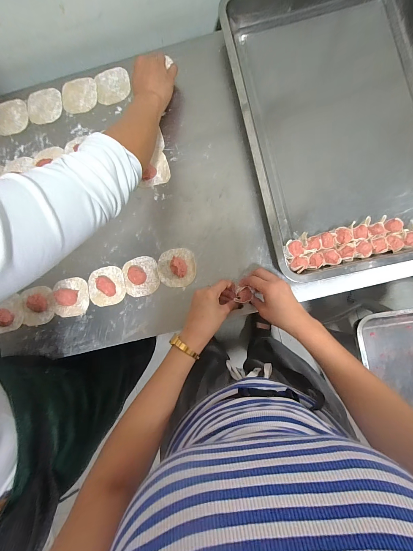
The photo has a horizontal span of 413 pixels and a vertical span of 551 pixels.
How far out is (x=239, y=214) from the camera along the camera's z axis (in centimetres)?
49.3

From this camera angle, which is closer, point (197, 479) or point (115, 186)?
point (197, 479)

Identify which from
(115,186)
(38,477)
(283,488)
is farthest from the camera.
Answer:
(38,477)

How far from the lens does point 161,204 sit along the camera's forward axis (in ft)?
1.673

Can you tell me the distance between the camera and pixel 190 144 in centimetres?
51.1

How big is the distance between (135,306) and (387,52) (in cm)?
75.8

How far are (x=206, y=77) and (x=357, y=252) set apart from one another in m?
0.476

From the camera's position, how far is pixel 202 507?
0.526 feet

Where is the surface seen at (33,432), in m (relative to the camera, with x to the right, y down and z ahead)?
(-0.250, 0.226, 0.351)

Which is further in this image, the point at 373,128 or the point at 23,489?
the point at 373,128

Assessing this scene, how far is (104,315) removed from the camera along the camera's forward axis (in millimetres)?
498

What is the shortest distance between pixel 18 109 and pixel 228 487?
30.14 inches

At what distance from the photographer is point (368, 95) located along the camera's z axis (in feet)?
1.861

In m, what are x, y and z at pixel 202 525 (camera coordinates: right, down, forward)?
(-0.002, 0.157, 0.153)

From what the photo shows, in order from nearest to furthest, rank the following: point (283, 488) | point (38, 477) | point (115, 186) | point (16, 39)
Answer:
point (283, 488) < point (115, 186) < point (38, 477) < point (16, 39)

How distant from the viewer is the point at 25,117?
0.541 meters

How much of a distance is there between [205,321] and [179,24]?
70.7 centimetres

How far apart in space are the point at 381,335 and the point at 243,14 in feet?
3.039

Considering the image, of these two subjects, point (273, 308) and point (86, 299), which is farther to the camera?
point (86, 299)

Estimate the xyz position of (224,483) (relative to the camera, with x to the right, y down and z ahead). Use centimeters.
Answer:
(1.3, 14.8, 17.3)

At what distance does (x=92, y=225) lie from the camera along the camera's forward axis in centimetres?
29.5

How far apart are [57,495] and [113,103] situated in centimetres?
73.2

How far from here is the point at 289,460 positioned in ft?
0.612
